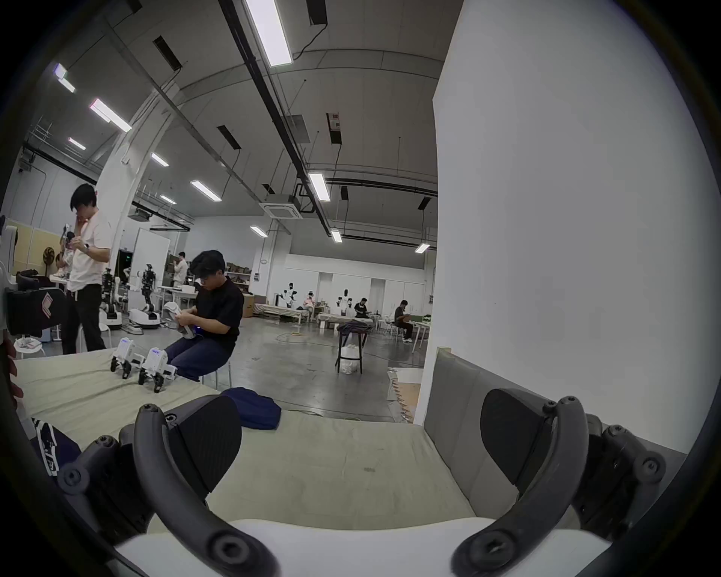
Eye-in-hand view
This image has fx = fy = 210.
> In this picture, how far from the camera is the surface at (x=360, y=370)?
From the viewpoint of this photo, the surface at (x=360, y=370) is 3030 mm away.
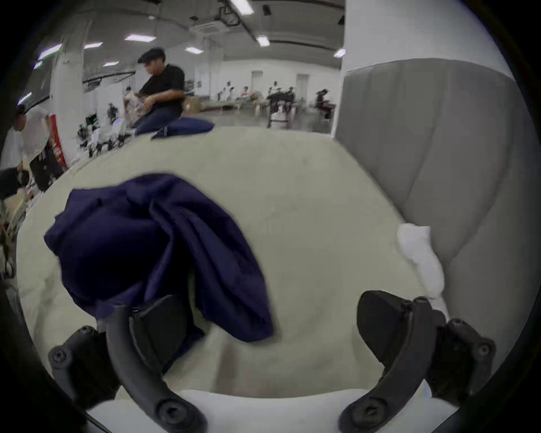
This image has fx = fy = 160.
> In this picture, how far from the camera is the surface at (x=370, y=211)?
From the viewpoint of this photo, the surface at (x=370, y=211) is 284 mm away.
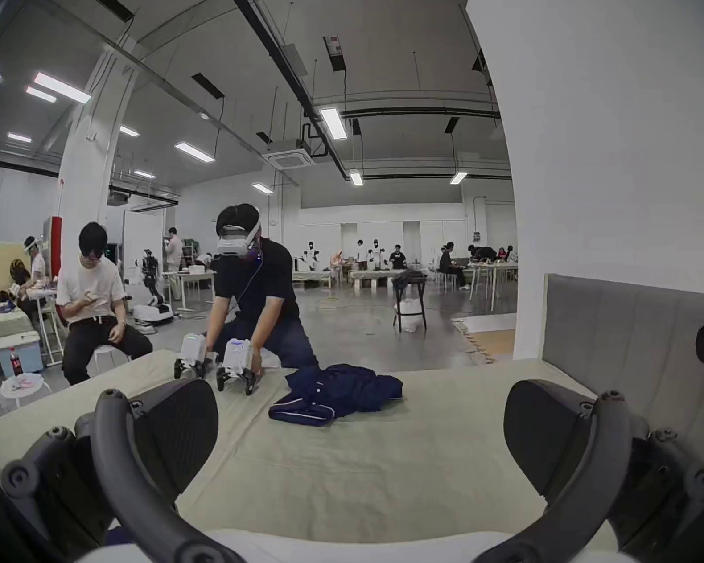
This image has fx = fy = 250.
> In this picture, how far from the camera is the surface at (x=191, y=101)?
From the viewpoint of this photo, the surface at (x=191, y=101) is 3627 mm away.
